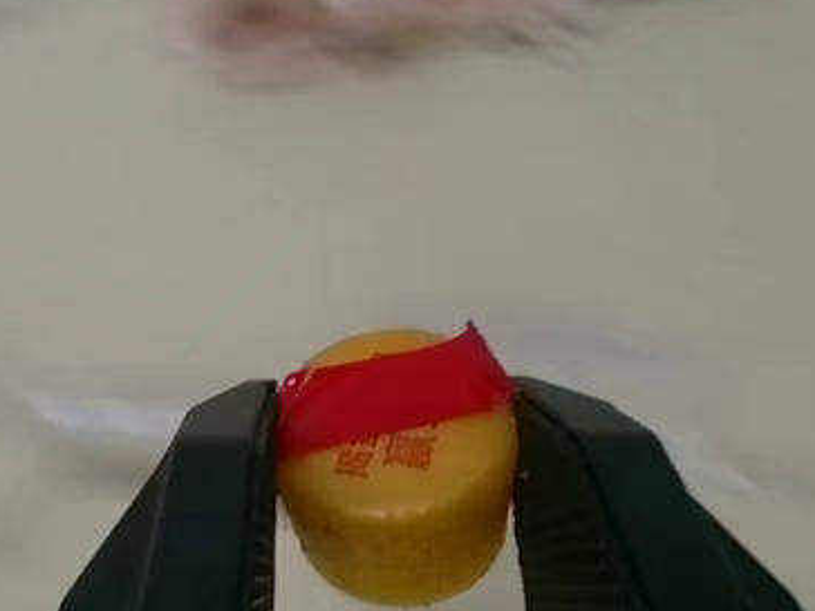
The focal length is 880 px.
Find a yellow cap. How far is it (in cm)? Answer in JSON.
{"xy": [401, 513], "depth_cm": 8.4}
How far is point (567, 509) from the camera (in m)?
0.08
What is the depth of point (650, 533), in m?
0.07
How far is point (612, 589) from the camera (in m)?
0.07
